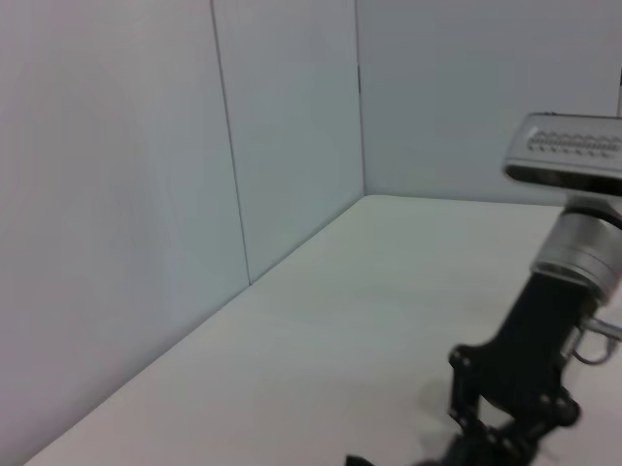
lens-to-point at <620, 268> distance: 0.430 m
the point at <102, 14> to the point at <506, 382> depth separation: 0.114 m
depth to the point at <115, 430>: 0.530 m
